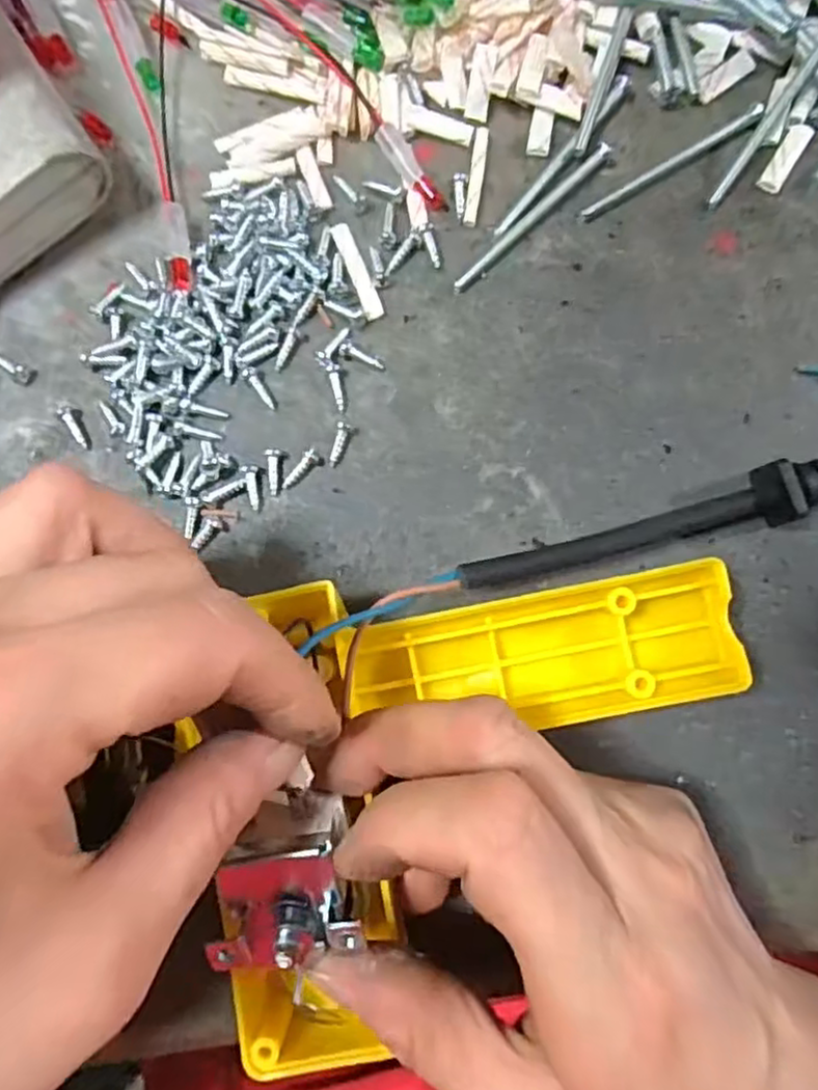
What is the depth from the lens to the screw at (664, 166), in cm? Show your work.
Opposite edges: (582, 220), (764, 110)
Physical size parallel to the image plane ≈ 6.4 cm
Size in pixels = sqrt((764 - 582)^2 + (220 - 110)^2) = 213 px
Focal length ≈ 710 px
Distance from the camera = focal length * physical size / size in pixels = 710 * 6.4 / 213 = 21.3 cm
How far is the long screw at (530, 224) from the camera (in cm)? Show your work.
Opposite edges: (454, 291), (610, 146)
Physical size parallel to the image plane ≈ 6.4 cm
Size in pixels = sqrt((610 - 454)^2 + (291 - 146)^2) = 213 px
Distance from the camera = focal length * physical size / size in pixels = 710 * 6.4 / 213 = 21.3 cm
